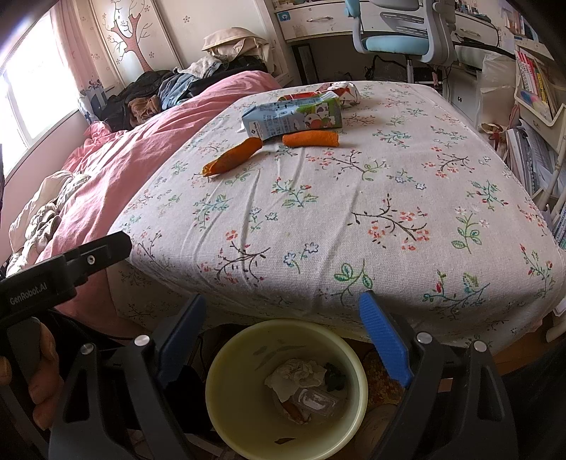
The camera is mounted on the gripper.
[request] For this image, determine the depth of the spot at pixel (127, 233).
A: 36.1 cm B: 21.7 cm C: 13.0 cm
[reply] B
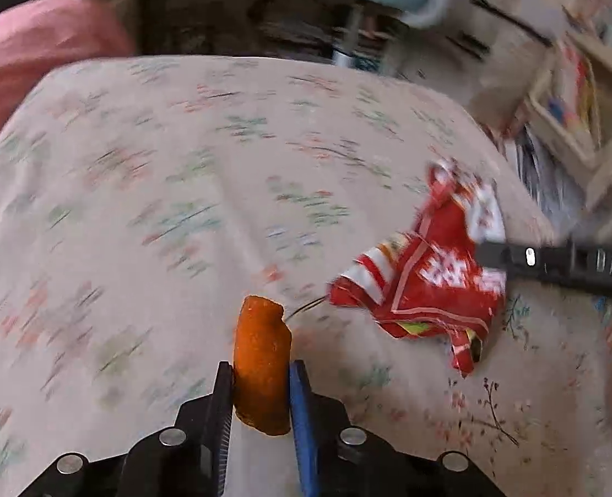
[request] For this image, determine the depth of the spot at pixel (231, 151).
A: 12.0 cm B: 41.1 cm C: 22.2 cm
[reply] C
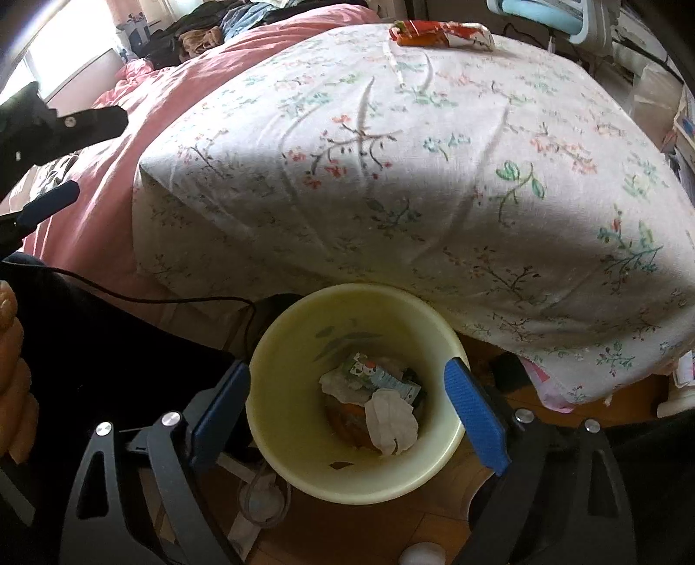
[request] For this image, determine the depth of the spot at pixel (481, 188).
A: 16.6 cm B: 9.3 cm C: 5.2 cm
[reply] B
